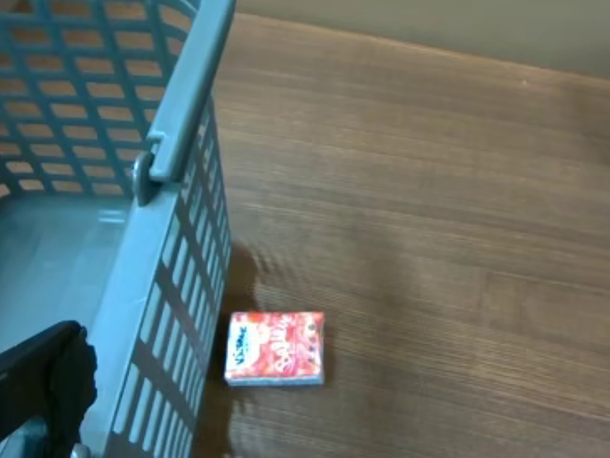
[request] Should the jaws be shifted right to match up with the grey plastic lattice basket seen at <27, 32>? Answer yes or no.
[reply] No
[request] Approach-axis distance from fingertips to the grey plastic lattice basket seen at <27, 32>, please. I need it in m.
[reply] 0.285
